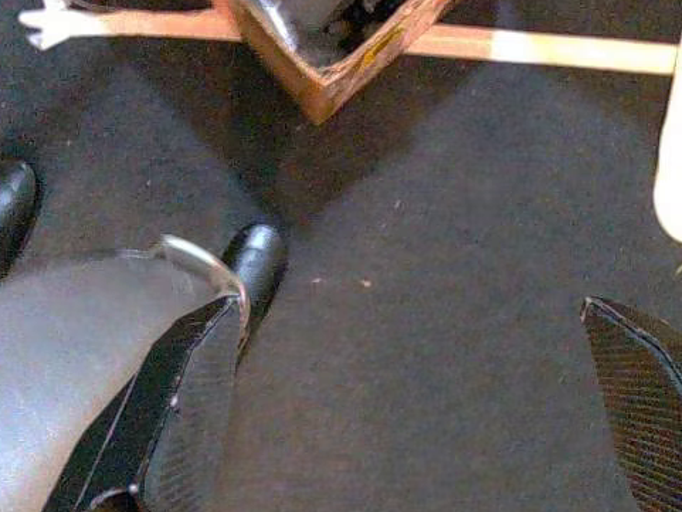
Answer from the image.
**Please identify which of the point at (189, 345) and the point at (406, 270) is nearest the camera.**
point at (189, 345)

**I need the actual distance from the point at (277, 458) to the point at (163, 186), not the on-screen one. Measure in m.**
0.333

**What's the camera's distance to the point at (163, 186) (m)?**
0.623

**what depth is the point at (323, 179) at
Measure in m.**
0.636

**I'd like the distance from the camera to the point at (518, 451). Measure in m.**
0.682

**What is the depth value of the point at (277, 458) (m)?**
0.661

